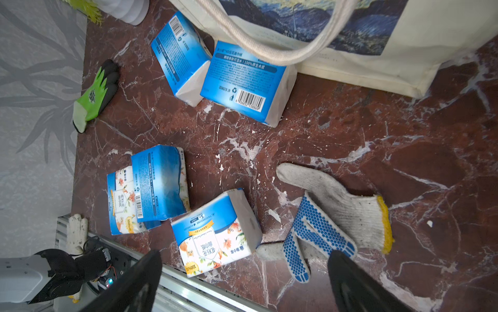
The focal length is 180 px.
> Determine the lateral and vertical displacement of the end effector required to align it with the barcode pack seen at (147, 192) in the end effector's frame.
7.3in to the left, 4.7in down
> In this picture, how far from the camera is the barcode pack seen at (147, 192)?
approx. 13.3in
